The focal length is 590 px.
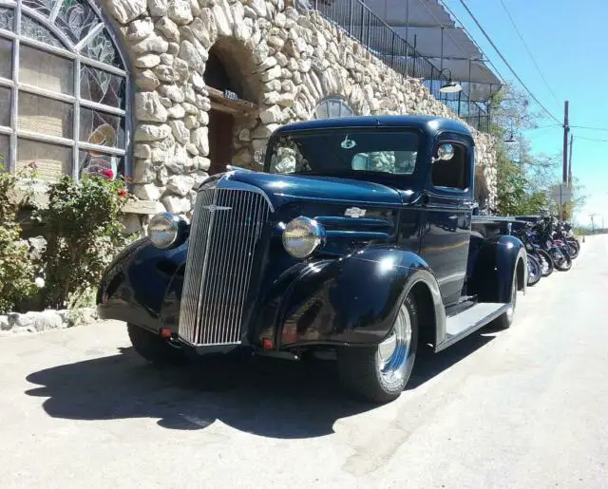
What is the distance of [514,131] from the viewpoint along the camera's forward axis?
32.8 meters

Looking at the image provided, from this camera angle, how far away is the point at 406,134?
486cm

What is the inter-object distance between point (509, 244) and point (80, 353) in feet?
14.5

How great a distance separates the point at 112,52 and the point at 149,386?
4.64 meters

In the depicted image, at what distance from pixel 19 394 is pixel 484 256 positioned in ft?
15.0

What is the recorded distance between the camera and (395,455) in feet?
10.1

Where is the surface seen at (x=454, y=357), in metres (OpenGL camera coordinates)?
(1.35, -1.02, -5.29)

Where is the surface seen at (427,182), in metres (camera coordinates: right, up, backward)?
(0.98, 0.49, -4.71)

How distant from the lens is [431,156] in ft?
15.6

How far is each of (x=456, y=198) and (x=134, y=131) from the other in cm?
423

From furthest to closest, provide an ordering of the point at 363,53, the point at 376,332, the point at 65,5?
the point at 363,53
the point at 65,5
the point at 376,332

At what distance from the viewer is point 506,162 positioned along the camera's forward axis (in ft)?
96.7

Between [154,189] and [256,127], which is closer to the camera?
[154,189]

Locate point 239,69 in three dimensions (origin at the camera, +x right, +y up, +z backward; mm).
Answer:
(-1027, 2799, -9430)

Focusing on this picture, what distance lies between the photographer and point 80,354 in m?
4.89

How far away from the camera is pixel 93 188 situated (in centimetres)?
565

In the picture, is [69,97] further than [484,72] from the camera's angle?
No

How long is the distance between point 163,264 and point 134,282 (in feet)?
0.75

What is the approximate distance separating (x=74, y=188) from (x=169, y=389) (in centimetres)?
259

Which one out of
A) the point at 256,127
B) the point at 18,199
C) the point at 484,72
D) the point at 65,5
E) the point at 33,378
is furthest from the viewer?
the point at 484,72

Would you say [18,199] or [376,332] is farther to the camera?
[18,199]

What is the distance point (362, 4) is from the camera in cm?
1279

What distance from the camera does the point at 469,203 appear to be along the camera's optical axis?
5.48 meters
